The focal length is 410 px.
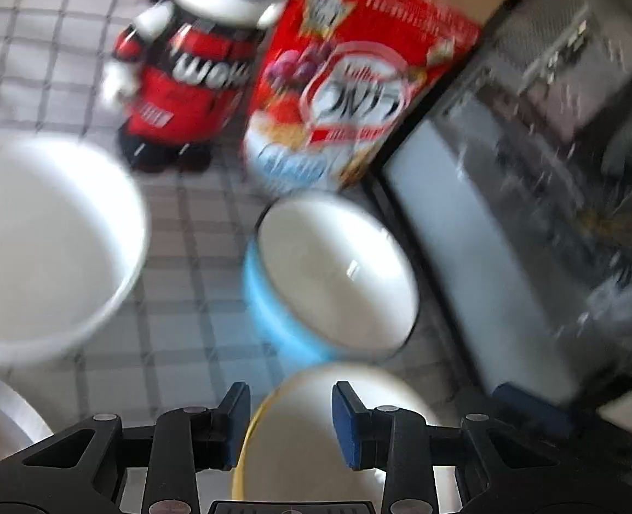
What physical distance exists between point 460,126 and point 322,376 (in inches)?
13.62

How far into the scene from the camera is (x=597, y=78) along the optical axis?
267 millimetres

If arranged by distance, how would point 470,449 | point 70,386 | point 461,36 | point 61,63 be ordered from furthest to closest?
point 461,36
point 61,63
point 70,386
point 470,449

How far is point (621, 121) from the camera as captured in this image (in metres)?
0.255

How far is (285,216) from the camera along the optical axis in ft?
0.999

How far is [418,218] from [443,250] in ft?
0.163

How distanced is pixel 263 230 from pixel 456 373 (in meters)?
0.256

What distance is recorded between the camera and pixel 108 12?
0.296 m

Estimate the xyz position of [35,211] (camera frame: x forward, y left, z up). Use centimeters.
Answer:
(24.5, 20.1, 3.7)

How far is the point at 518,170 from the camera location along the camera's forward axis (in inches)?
13.66

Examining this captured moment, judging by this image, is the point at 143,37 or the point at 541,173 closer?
the point at 143,37

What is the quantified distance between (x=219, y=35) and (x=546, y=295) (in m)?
0.328

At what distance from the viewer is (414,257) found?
0.431 m

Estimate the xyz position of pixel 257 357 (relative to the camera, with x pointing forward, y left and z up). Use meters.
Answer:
(0.293, 0.043, -0.074)

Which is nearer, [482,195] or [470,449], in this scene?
[470,449]

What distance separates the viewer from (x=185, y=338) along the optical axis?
0.892 ft

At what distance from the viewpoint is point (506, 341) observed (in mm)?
339

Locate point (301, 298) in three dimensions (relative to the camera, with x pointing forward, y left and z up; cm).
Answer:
(34.3, 1.2, -3.5)

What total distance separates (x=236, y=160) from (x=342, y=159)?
0.379 ft

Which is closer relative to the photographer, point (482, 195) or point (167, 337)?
point (167, 337)

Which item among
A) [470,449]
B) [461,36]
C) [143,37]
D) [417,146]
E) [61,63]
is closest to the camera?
[470,449]

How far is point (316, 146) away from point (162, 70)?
0.470ft

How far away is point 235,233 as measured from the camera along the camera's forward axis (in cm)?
35.5
